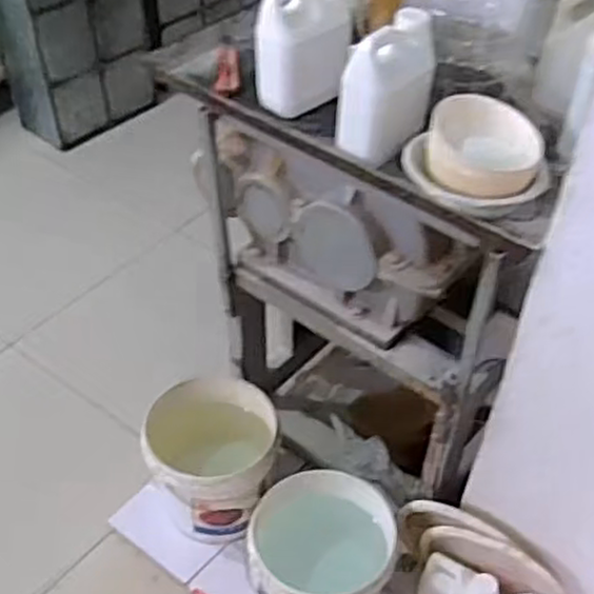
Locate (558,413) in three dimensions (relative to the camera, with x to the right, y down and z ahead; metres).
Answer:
(0.386, 0.173, 1.100)

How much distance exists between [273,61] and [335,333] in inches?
18.04

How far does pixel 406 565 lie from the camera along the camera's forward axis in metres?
1.485

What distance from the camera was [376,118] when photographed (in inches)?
41.66

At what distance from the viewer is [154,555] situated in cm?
152.3

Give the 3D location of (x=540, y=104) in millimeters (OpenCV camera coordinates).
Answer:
(377, -287, 1223)

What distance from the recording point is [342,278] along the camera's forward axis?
1.345 metres

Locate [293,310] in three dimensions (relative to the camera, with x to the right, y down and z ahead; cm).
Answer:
(-0.4, 3.1, 143.5)

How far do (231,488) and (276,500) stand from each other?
4.65 inches

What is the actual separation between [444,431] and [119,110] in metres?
1.823

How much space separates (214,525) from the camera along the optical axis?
152.5 centimetres

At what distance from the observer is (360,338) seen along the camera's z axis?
132.0cm

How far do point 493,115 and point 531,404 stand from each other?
414 millimetres

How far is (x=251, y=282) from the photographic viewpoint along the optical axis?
1.449m

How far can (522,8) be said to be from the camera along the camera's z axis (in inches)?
45.91

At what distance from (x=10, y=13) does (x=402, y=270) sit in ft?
5.698

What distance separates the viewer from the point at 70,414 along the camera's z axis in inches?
73.67
